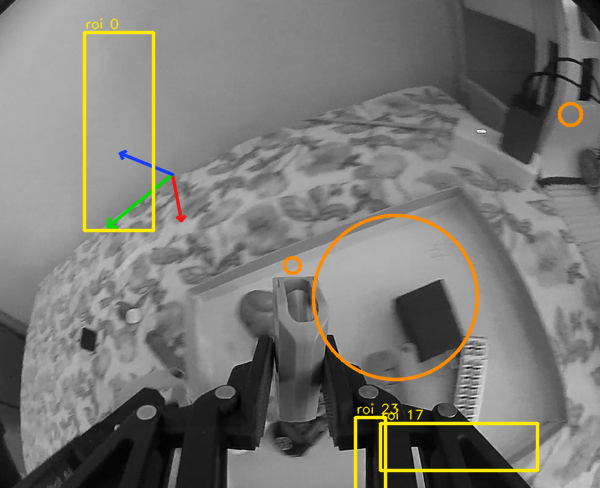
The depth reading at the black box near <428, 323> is 160 millimeters.
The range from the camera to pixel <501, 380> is 137 millimeters.
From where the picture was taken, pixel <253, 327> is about 199 millimeters away.
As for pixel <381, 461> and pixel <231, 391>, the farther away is pixel <231, 391>.
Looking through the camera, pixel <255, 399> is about 71 millimeters away.
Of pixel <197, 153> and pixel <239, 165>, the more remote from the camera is pixel <197, 153>.
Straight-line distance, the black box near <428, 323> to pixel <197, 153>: 469 millimeters.
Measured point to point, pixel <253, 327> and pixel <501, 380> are 209 millimeters apart.
